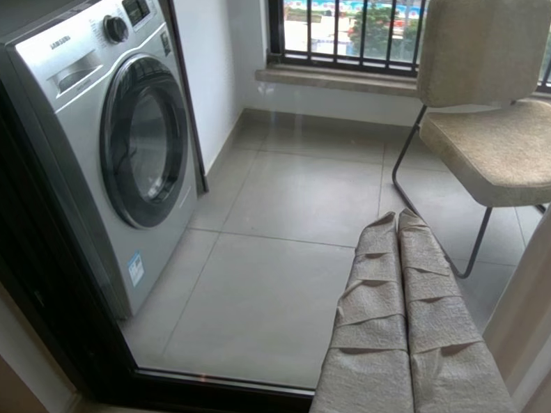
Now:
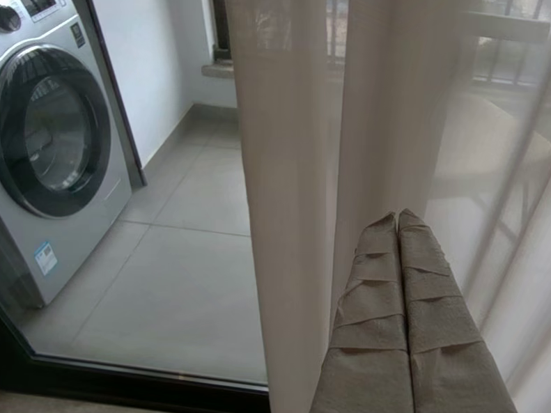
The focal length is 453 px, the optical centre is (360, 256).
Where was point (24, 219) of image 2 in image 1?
[122, 230]
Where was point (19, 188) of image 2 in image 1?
[122, 200]
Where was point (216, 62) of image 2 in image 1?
[269, 66]
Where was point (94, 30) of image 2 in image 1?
[174, 37]
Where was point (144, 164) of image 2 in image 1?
[207, 170]
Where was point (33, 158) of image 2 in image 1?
[132, 169]
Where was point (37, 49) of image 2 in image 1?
[137, 59]
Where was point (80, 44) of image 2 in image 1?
[167, 52]
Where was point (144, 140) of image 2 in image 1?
[207, 146]
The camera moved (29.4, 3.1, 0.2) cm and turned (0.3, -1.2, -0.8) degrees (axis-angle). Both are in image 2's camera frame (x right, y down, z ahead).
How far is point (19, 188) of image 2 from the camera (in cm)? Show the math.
Same point in image 1: (122, 200)
Lens distortion: small
Without the rotation = (122, 200) rotated by (-0.3, 1.2, 0.8) degrees = (135, 200)
Disparity in x = 135 - 19 = 116 px
Pixels from centre = 135 - 360 = -225 px
Depth = (focal length * move right - pixels from centre * move ahead) / disparity = (453 * 29.4 - (-225) * 0.2) / 116 = (13318.2 - (-45)) / 116 = 13363.2 / 116 = 115.2 cm
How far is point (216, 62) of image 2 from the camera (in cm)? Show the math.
Same point in image 1: (269, 66)
Lens distortion: small
Without the rotation = (269, 66) rotated by (-0.3, 1.2, 0.8) degrees = (282, 68)
Disparity in x = 282 - 216 = 66 px
Pixels from centre = 282 - 360 = -78 px
Depth = (focal length * move right - pixels from centre * move ahead) / disparity = (453 * 29.4 - (-78) * 0.2) / 66 = (13318.2 - (-15.6)) / 66 = 13333.8 / 66 = 202.0 cm
